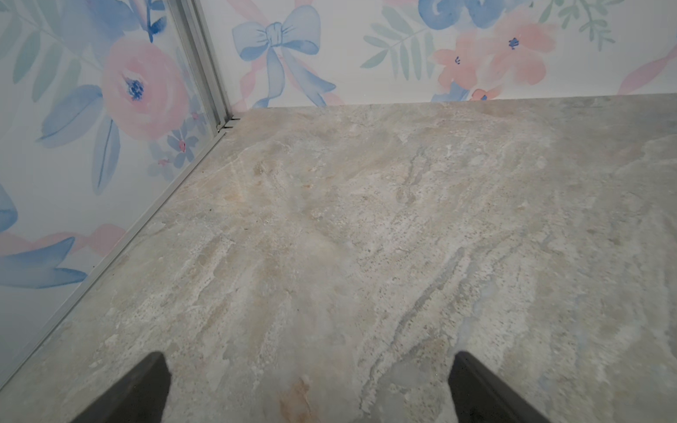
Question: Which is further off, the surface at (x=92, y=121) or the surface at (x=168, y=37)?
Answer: The surface at (x=168, y=37).

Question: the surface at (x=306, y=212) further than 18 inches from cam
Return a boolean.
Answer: False

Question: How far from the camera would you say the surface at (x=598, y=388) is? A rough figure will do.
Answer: About 6 inches.

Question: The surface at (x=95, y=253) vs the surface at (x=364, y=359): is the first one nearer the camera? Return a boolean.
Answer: False

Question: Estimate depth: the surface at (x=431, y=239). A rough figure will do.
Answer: About 9 inches.

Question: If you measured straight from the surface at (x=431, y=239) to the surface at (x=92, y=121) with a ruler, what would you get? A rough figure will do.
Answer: About 14 inches.

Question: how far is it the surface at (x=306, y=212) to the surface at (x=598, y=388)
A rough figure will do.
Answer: About 8 inches.

